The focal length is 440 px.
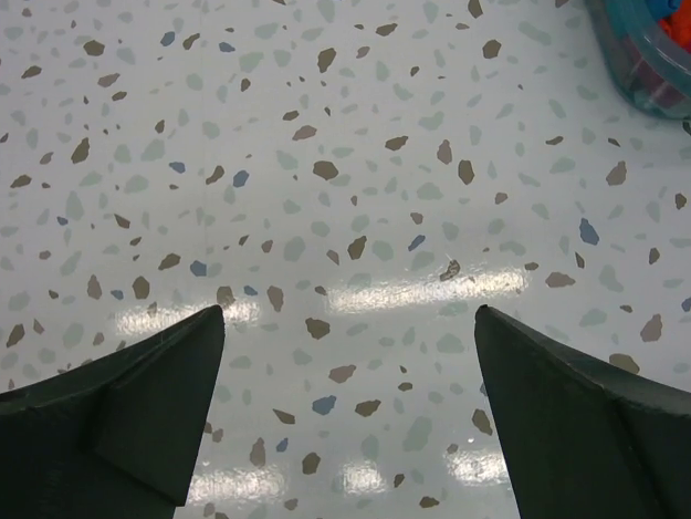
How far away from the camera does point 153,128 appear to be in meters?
0.380

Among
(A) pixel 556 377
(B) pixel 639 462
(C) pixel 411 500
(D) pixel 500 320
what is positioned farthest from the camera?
(C) pixel 411 500

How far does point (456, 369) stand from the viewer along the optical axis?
1.030 feet

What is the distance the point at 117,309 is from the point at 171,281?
4.9cm

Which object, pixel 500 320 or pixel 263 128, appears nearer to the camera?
pixel 500 320

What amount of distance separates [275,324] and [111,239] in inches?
6.25

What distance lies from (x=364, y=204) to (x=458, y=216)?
0.074 m

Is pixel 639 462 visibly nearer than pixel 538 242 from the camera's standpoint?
Yes

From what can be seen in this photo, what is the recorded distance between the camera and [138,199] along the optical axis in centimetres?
36.7

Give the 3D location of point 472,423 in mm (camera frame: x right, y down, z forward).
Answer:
(90, 116, 305)

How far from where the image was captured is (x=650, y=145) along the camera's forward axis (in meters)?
0.333

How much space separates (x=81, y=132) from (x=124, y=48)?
0.288ft

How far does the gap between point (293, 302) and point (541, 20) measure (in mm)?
314

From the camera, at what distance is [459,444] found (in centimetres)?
30.3

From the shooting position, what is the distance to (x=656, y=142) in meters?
0.333

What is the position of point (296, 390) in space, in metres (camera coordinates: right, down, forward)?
(-0.036, 0.097, 0.322)

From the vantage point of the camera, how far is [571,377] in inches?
3.36

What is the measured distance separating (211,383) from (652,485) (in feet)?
0.376

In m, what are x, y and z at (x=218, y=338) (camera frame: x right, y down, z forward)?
(-0.042, 0.026, 0.144)

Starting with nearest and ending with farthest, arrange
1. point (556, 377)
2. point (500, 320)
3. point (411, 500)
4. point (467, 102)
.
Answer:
point (556, 377) → point (500, 320) → point (411, 500) → point (467, 102)

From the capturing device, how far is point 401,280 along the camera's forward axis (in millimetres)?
331

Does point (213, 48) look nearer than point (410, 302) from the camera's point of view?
No

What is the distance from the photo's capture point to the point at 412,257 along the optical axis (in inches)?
13.16
